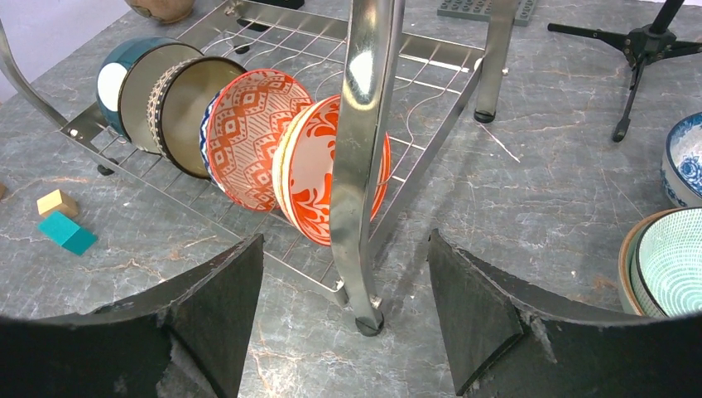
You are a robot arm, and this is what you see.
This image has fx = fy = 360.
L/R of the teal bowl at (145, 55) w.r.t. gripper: Left
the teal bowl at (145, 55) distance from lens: 0.305 meters
